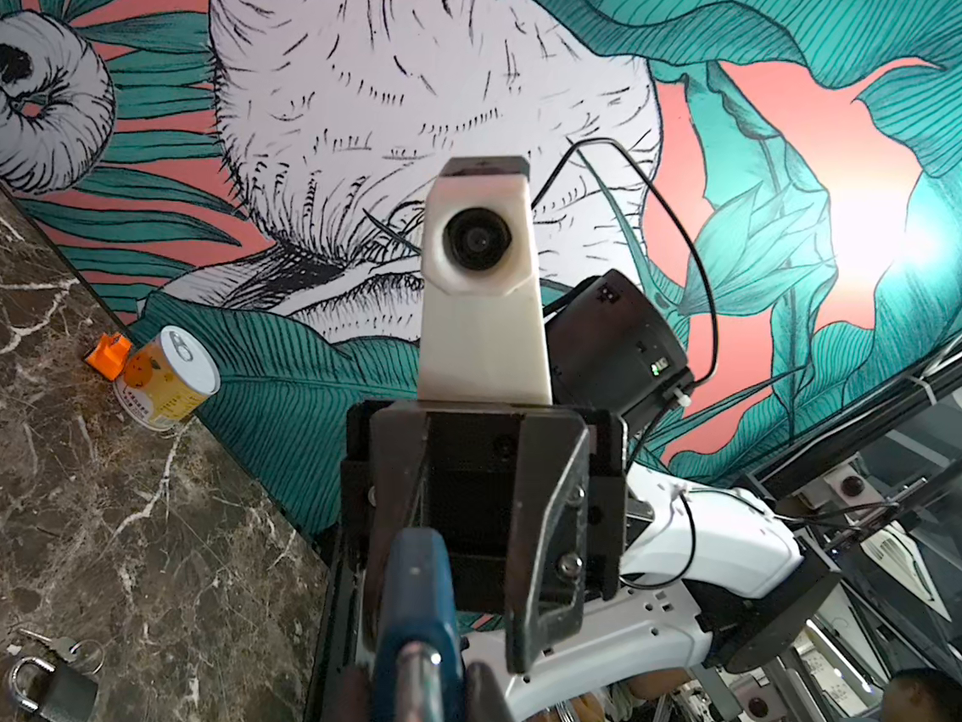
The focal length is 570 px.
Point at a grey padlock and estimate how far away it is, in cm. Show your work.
Position in the image: (66, 705)
Endpoints: (8, 672), (91, 717)
Apparent span = √((91 - 8)² + (717 - 672)²) = 94 px
True span ≈ 5.1 cm
Distance = focal length × true span / apparent span = 570 × 5.1 / 94 = 30.9 cm
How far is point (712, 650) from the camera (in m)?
0.44
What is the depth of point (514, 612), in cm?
13.0
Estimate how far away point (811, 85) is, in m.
0.62
